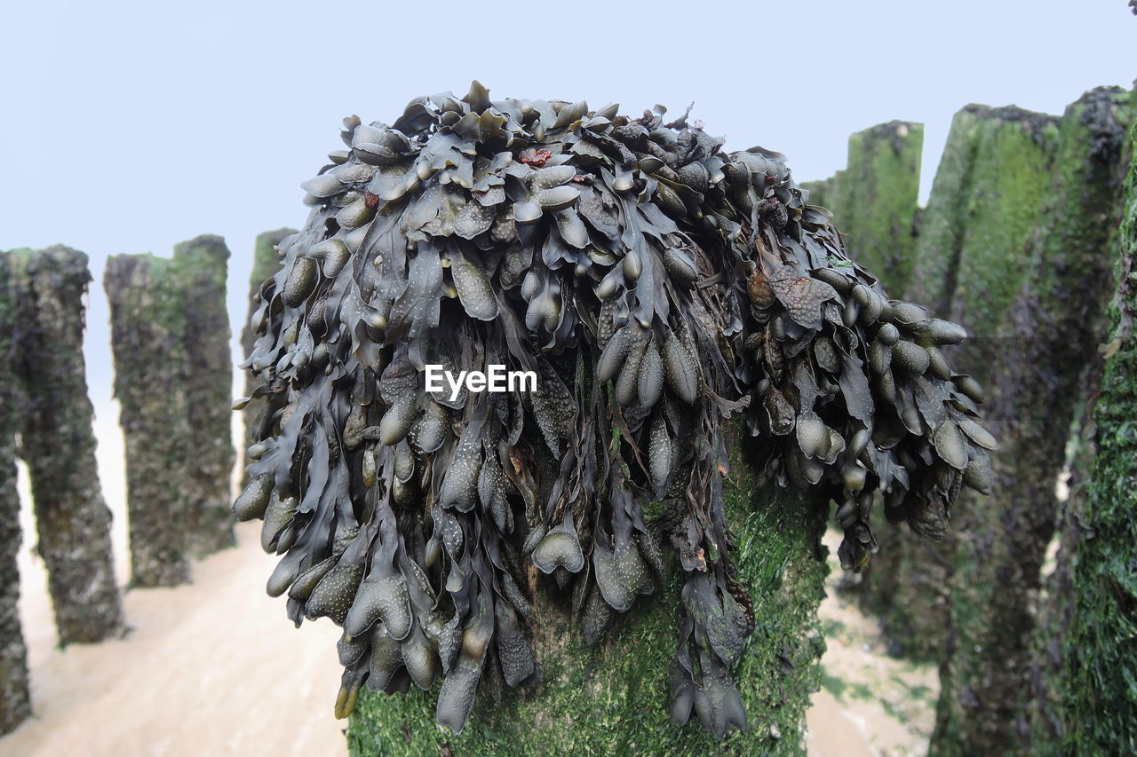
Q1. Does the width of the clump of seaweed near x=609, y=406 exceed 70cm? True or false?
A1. false

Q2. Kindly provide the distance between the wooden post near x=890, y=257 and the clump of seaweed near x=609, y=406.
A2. It comes to 141.3cm.

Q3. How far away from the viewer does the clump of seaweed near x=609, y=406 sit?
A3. It's 47.4cm away.

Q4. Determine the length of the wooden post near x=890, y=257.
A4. Roughly 115.8cm.

